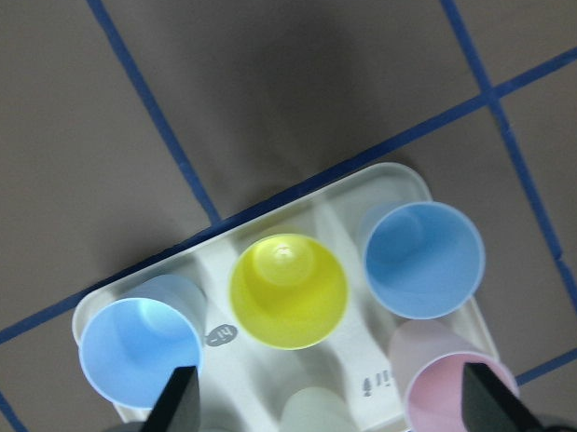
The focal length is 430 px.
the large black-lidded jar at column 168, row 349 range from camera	No large black-lidded jar in this image.
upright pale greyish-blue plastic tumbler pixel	column 424, row 259
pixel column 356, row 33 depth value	328 millimetres.
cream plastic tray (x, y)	column 404, row 184
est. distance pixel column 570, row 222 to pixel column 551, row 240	21 millimetres.
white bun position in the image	Can't see any white bun.
